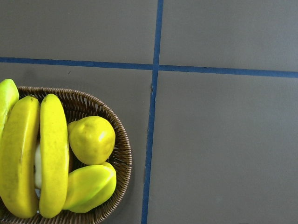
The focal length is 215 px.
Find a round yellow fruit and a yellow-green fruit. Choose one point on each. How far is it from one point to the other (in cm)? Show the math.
Round yellow fruit: pixel (91, 139), depth: about 30.6 cm
Yellow-green fruit: pixel (91, 186), depth: about 31.4 cm
Difference across the image: about 7.1 cm
Depth difference = 31.4 - 30.6 = 0.8 cm
Total distance = sqrt(difference across the image^2 + depth difference^2) = sqrt(7.1^2 + 0.8^2) = 7.1 cm
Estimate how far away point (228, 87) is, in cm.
37.0
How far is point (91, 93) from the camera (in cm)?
39.2
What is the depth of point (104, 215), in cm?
33.4
